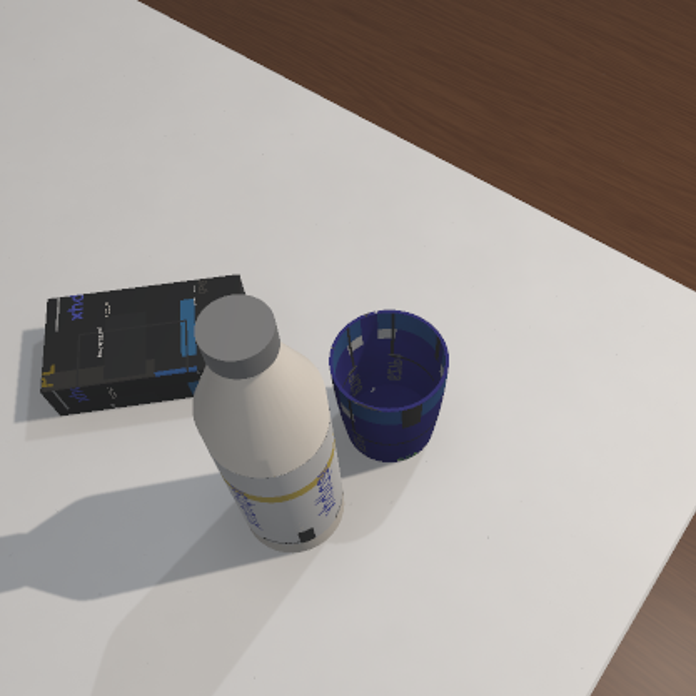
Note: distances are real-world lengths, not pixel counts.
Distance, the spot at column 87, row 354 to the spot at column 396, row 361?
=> Approx. 19 centimetres.
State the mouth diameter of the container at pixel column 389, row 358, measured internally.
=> Approx. 6 centimetres.
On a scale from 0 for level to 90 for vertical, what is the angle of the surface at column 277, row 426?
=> Approx. 66°.
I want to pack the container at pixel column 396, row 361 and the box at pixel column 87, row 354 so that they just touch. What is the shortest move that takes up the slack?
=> Approx. 6 centimetres.
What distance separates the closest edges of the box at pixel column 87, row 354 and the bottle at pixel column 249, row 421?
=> Approx. 6 centimetres.
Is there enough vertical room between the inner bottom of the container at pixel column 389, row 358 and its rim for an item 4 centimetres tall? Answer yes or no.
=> Yes.
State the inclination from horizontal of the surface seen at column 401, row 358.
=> Approx. 86°.
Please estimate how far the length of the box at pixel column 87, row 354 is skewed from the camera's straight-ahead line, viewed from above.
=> Approx. 87°.
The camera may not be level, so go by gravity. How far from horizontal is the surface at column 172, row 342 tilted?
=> Approx. 0°.
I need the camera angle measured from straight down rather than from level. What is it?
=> Approx. 33°.
